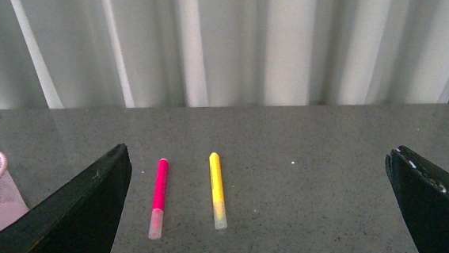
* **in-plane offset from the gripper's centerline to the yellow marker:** 26 millimetres to the left and 283 millimetres down
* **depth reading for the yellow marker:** 462 millimetres
